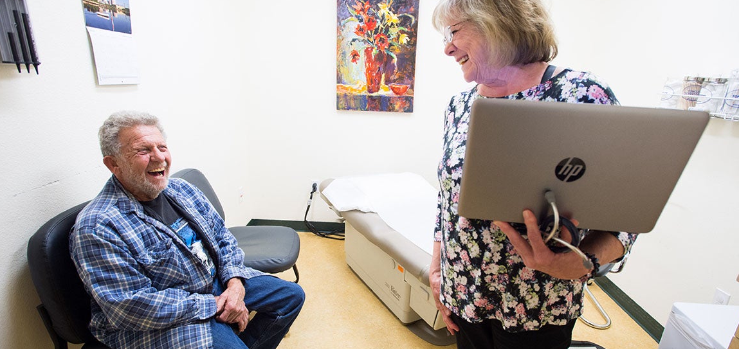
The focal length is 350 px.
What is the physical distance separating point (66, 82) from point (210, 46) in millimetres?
1034

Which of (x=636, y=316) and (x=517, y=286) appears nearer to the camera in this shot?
(x=517, y=286)

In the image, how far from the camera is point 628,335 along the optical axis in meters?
1.84

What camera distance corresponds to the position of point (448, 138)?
36.3 inches

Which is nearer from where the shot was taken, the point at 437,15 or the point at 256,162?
the point at 437,15

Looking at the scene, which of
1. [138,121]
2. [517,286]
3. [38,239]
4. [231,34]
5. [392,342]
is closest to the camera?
[517,286]

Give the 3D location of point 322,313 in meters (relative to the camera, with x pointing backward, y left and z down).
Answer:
(-1.96, 0.26, 0.78)

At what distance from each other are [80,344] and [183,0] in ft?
5.31

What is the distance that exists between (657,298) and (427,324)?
120cm

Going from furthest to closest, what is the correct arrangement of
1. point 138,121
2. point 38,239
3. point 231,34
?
point 231,34 > point 138,121 > point 38,239

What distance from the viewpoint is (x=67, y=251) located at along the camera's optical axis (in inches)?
40.7

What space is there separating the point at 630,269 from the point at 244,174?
2588 millimetres

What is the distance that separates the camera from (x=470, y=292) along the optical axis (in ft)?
2.84

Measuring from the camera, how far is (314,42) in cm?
250

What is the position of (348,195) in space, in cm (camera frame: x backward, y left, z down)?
(-224, 14, 13)

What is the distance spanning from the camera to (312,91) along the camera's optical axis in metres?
2.59

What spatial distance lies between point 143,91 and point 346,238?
1452 millimetres

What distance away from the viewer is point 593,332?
6.12 ft

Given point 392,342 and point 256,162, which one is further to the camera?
point 256,162

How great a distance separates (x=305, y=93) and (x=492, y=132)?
2.18 meters

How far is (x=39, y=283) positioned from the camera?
97cm

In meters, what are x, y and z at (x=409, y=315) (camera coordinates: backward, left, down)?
(-1.87, -0.21, 0.76)

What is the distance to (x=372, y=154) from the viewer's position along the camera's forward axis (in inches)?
107
